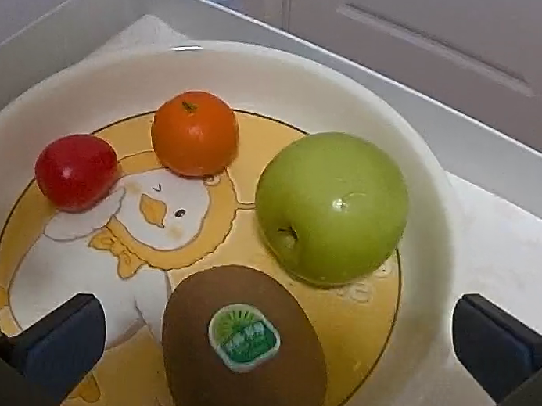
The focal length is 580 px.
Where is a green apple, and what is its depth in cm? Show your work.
Position in the image: (329, 199)
Endpoints: (292, 143), (374, 269)
Size in the image = √((374 - 292)² + (269 - 143)²) = 150 px
Physical size ≈ 5.2 cm
Depth = focal length × physical size / size in the image = 580 × 5.2 / 150 = 20.1 cm
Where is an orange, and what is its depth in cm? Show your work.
Position in the image: (195, 136)
Endpoints: (151, 134), (238, 134)
Size in the image = 238 - 151 = 87 px
Physical size ≈ 3.6 cm
Depth = focal length × physical size / size in the image = 580 × 3.6 / 87 = 24.0 cm
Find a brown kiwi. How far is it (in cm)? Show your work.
Position in the image: (242, 354)
Endpoints: (167, 373), (319, 342)
Size in the image = √((319 - 167)² + (373 - 342)²) = 155 px
Physical size ≈ 4.7 cm
Depth = focal length × physical size / size in the image = 580 × 4.7 / 155 = 17.6 cm
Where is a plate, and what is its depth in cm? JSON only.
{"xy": [3, 260], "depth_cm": 21.5}
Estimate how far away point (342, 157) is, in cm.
19.8
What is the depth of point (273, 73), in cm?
26.5
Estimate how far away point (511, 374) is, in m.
0.10
